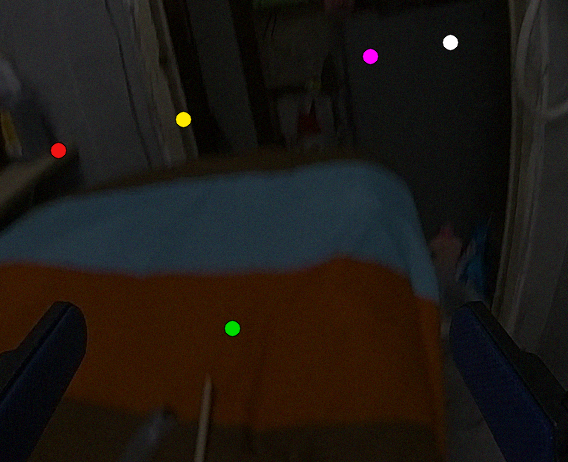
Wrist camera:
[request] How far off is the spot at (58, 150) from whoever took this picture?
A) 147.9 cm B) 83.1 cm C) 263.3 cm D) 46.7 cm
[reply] B) 83.1 cm
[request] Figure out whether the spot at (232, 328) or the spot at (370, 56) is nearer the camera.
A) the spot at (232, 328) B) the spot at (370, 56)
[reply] A) the spot at (232, 328)
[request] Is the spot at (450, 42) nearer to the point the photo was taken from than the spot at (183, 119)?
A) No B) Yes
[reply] A) No
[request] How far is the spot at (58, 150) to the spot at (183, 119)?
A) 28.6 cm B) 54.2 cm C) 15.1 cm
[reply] A) 28.6 cm
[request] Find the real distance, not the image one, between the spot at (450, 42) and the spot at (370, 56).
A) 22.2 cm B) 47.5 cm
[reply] A) 22.2 cm
